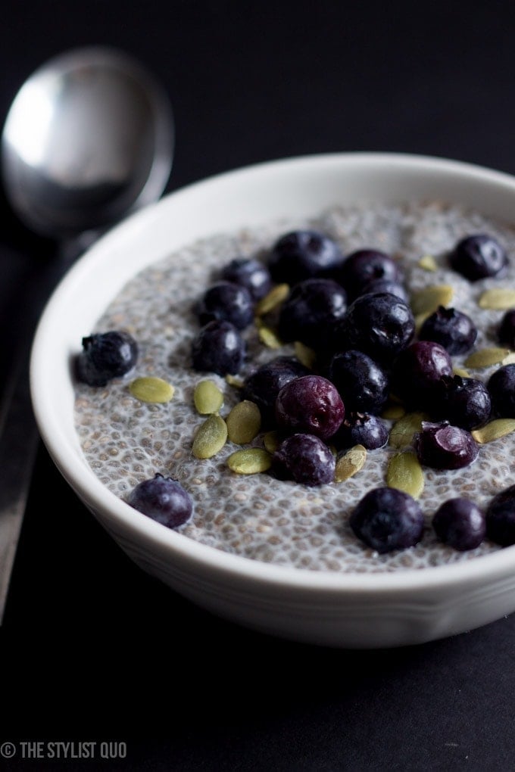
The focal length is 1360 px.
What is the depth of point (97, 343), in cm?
29.5
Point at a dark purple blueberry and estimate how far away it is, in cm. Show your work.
Location: (375, 326)
Edge pixels: (332, 336), (413, 318)
Size in pixels = sqrt((413 - 332)**2 + (336 - 318)**2) = 83 px
Real size ~ 1.7 cm
Distance from the camera = focal length * real size / size in pixels = 1360 * 1.7 / 83 = 27.9 cm
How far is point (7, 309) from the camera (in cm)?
37.1
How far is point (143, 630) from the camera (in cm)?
28.1
